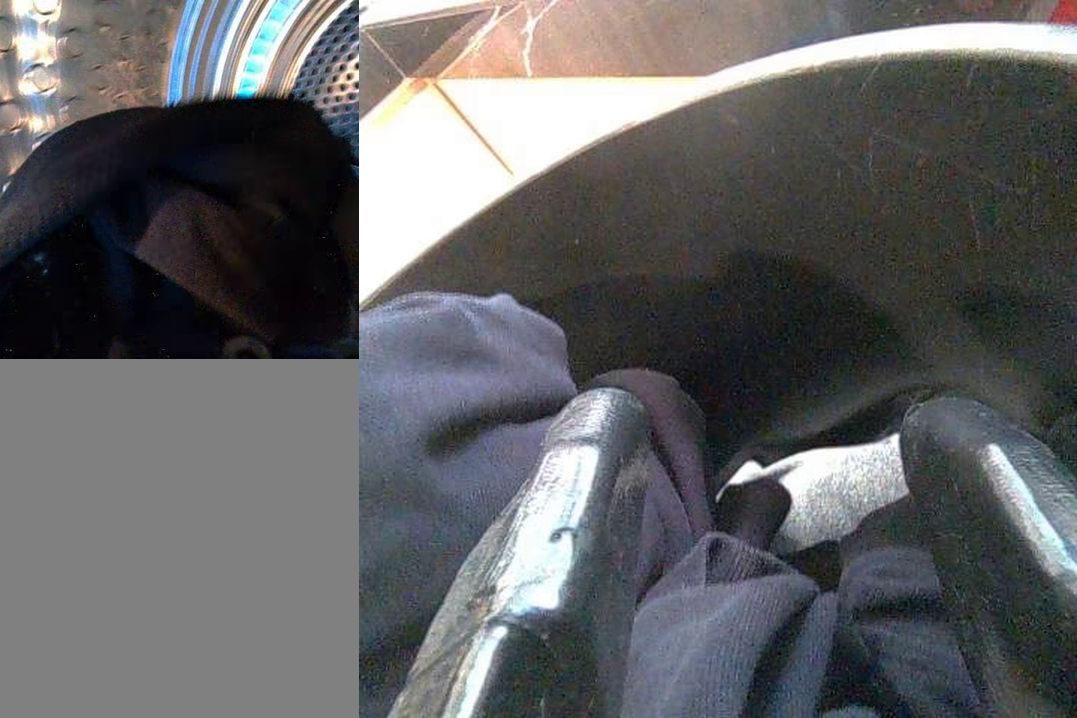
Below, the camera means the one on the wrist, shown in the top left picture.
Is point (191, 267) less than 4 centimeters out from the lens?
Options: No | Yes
No
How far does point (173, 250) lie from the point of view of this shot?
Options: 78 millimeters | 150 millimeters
78 millimeters
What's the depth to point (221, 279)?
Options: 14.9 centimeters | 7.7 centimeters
7.7 centimeters
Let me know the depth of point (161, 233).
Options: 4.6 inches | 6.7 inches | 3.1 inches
3.1 inches
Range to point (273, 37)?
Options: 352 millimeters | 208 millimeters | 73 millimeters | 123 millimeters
352 millimeters
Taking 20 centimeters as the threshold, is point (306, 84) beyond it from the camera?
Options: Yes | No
Yes
